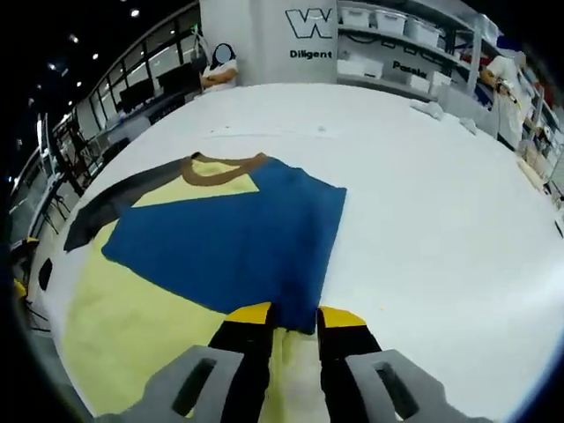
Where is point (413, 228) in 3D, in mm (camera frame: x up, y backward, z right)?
(-9, -162, 126)

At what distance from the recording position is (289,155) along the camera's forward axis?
0.25 meters

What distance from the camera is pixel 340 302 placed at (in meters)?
0.13

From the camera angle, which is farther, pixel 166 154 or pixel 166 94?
pixel 166 94

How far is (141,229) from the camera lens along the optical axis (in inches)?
6.99

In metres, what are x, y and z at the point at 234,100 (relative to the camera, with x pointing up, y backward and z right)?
(0.417, -0.532, -0.198)

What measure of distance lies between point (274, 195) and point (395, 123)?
1.205ft

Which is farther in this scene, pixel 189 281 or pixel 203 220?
pixel 203 220

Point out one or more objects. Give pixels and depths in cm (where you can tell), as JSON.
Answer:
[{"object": "garment", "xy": [132, 308]}, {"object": "blue sleeve", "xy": [238, 233], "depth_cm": 15.6}, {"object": "dark sleeve", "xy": [115, 206]}]

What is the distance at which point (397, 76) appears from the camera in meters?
1.52

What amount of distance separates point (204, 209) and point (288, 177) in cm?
9.9

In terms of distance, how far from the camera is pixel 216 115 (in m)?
0.44

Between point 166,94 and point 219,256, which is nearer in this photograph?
point 219,256

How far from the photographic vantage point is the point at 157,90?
217.2 cm

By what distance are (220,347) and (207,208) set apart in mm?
156

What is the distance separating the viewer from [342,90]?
57.2 cm

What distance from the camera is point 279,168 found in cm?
21.5

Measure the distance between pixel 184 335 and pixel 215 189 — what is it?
0.534ft
